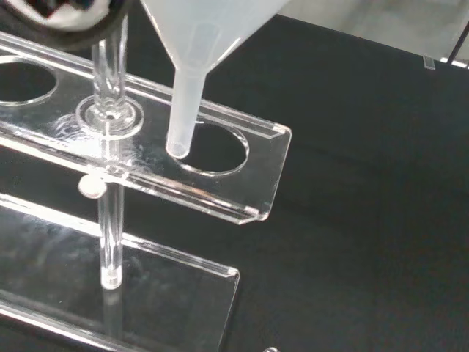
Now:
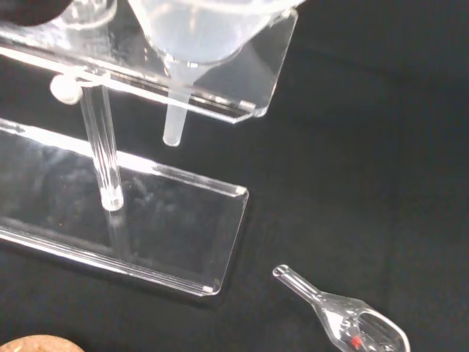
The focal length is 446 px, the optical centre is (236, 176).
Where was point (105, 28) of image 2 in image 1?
[134, 141]
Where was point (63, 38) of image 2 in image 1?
[95, 147]
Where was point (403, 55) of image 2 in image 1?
[380, 148]
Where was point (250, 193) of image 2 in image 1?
[241, 274]
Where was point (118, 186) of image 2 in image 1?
[119, 266]
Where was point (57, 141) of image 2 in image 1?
[62, 220]
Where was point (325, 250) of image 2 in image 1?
[311, 333]
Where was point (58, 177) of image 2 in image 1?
[61, 255]
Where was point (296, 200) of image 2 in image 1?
[284, 282]
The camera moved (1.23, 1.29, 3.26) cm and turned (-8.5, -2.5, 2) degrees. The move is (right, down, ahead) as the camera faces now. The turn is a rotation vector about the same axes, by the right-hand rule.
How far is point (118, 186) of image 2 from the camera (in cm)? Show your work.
Match in image 1: (119, 266)
Lens distortion: small
Corrected for the turn = (119, 266) rotated by (8.5, 2.5, -2) degrees = (144, 202)
Shift in x = 144 - 118 = 26 px
Pixels from centre = 144 - 236 = -92 px
Depth = (focal length * move right - pixels from centre * move ahead) / shift = (446 * 1.23 - (-92) * 3.26) / 26 = (548.58 - (-299.92)) / 26 = 848.5 / 26 = 32.6 cm
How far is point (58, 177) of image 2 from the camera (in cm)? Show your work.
Match in image 1: (61, 255)
Lens distortion: small
Corrected for the turn = (61, 255) rotated by (8.5, 2.5, -2) degrees = (87, 193)
Shift in x = 87 - 58 = 29 px
Pixels from centre = 87 - 236 = -149 px
Depth = (focal length * move right - pixels from centre * move ahead) / shift = (446 * 1.23 - (-149) * 3.26) / 29 = (548.58 - (-485.74)) / 29 = 1034.32 / 29 = 35.7 cm
